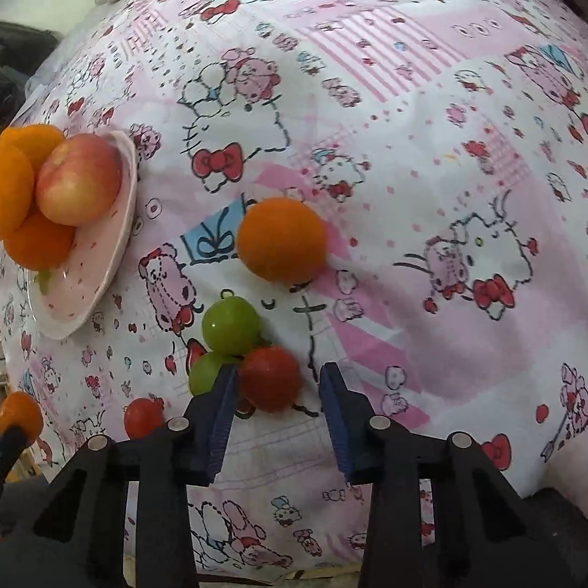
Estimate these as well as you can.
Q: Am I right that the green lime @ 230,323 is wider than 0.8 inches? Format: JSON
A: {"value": true}
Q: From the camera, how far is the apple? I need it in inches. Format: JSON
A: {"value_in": 6.1}
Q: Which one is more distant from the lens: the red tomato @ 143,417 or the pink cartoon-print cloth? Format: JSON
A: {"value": "red tomato"}
